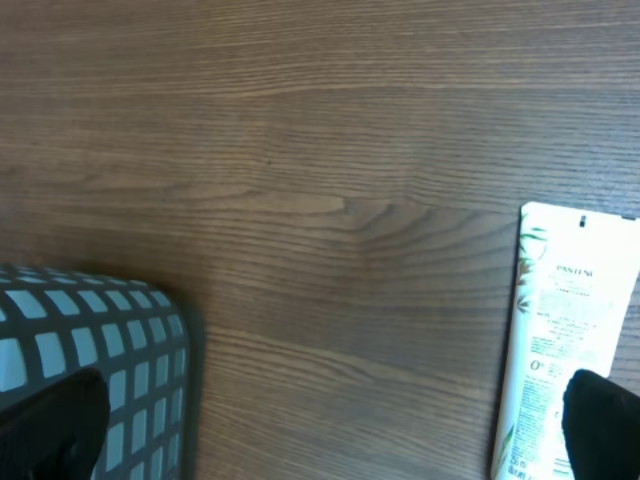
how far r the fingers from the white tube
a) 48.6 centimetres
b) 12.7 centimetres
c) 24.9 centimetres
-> c)
